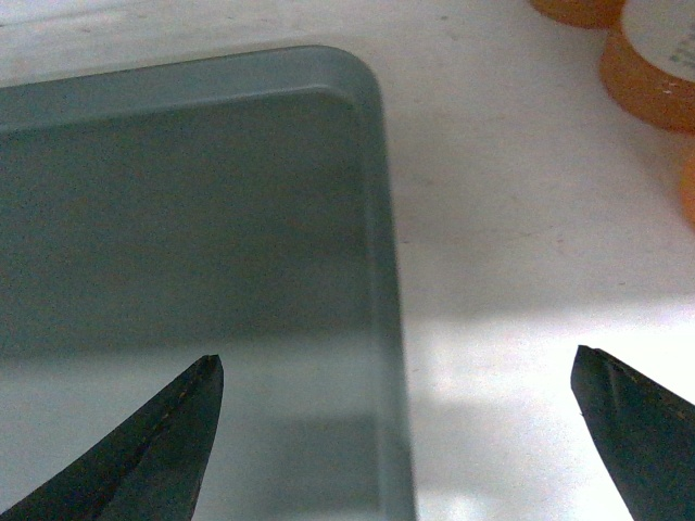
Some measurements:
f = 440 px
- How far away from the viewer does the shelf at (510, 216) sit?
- 16.0 cm
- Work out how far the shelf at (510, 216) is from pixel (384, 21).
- 11.7 cm
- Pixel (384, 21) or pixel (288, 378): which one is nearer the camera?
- Pixel (288, 378)
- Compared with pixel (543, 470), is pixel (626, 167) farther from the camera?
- Yes
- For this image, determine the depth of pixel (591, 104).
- 17.3 cm
